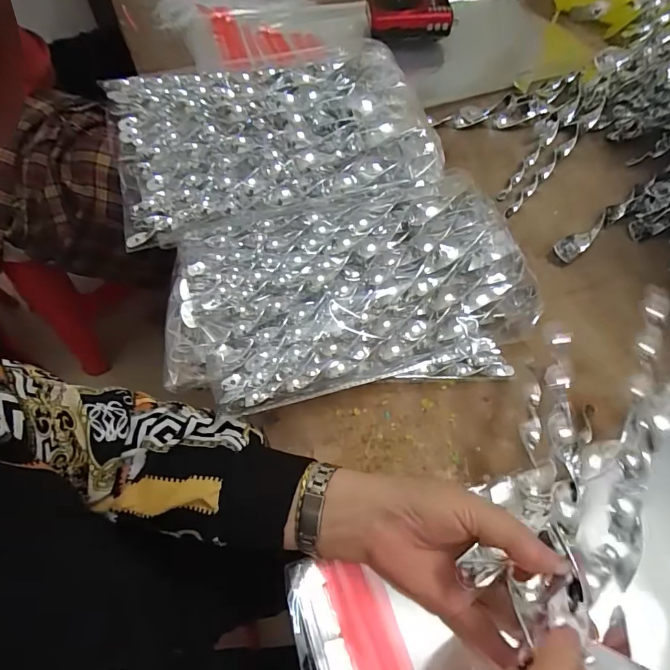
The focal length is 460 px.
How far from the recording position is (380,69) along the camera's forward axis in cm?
48.5

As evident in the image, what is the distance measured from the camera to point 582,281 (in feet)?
1.644

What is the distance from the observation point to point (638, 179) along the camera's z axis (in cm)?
57.6

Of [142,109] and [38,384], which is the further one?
[142,109]

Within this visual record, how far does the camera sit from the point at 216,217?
436mm

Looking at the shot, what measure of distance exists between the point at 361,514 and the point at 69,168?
68.4 cm

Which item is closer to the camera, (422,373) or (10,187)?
(422,373)

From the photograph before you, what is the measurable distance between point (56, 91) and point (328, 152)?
55.0 cm

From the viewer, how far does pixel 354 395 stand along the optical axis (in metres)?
0.410

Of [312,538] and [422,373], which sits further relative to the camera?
[422,373]

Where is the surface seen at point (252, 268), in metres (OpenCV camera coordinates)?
(-0.071, -0.057, 0.394)

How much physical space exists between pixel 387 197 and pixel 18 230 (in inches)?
22.38

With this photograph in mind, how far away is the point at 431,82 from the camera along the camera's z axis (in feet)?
2.294

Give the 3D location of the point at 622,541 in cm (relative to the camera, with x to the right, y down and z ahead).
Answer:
(20.1, 14.4, 31.6)

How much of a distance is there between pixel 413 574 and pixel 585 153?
0.577 metres

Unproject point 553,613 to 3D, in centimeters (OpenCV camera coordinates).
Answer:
(12.2, 15.6, 25.1)

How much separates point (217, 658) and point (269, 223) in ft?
1.627

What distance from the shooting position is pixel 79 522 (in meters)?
0.557

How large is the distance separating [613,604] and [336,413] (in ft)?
0.776

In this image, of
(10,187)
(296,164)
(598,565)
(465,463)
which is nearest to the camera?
(598,565)

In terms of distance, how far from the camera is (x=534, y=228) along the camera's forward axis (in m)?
0.526

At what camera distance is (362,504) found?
0.293 m

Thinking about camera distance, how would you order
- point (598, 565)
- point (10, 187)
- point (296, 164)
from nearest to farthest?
point (598, 565) → point (296, 164) → point (10, 187)
